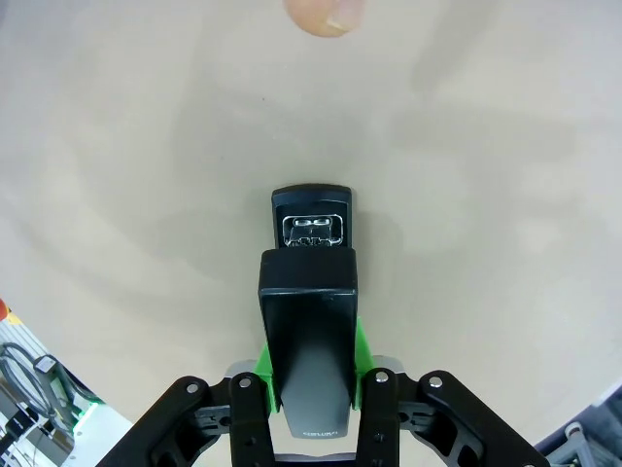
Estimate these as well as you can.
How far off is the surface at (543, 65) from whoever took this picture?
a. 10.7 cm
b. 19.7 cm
a.
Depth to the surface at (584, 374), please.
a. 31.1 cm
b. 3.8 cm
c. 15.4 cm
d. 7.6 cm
c.
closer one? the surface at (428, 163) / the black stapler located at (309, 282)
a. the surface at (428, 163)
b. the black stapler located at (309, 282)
b.
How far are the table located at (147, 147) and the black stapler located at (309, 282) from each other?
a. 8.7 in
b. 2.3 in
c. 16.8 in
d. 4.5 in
d.
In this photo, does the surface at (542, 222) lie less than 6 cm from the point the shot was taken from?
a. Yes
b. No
b.
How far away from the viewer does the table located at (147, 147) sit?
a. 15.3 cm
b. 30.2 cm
a.
